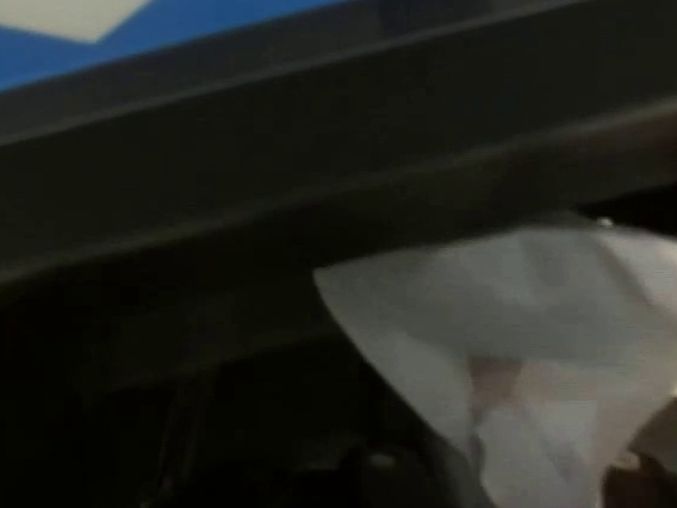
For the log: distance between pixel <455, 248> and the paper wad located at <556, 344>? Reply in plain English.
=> The distance from pixel <455, 248> to the paper wad located at <556, 344> is 0.8 in.
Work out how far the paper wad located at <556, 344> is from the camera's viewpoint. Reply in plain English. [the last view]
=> The paper wad located at <556, 344> is at a depth of 4.6 in.
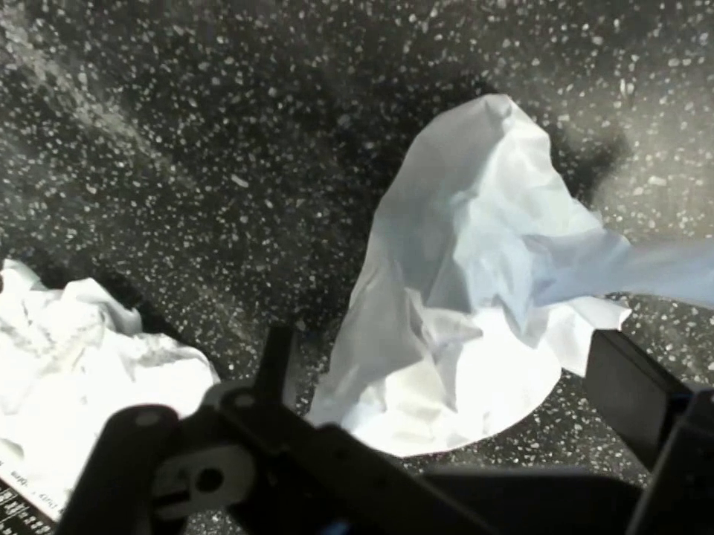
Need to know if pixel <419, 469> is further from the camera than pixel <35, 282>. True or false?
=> True.
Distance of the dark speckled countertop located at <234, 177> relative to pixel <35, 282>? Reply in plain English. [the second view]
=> The distance of pixel <35, 282> from the dark speckled countertop located at <234, 177> is about 3.4 in.
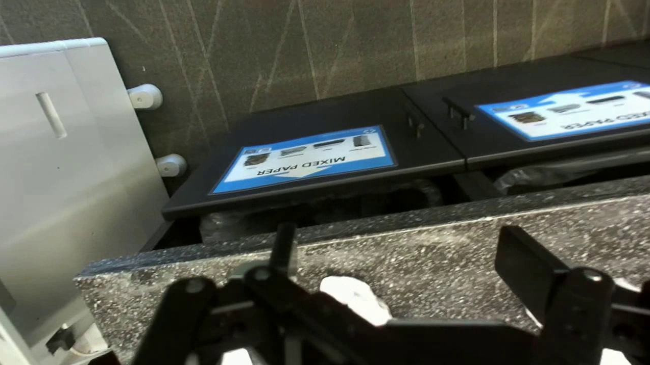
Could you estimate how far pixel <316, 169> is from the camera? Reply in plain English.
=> The estimated depth of pixel <316, 169> from the camera is 22.7 in.
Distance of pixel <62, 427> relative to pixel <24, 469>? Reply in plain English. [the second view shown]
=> The 3D distance between pixel <24, 469> and pixel <62, 427> comes to 2.4 in.
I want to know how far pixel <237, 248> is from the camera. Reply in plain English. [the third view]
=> The depth of pixel <237, 248> is 15.2 in.
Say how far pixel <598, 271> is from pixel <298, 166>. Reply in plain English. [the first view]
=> The distance of pixel <598, 271> from pixel <298, 166> is about 1.6 in.
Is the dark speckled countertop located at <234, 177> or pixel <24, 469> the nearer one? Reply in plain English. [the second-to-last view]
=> When the dark speckled countertop located at <234, 177> and pixel <24, 469> are compared by distance to the camera, the closer is the dark speckled countertop located at <234, 177>.
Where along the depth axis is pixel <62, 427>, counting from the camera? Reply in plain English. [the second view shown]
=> From the lens, pixel <62, 427> is about 8.4 in away.
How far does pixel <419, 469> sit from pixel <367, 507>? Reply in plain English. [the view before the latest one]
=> The segment joining pixel <367, 507> and pixel <419, 469> has a length of 7.4 in.
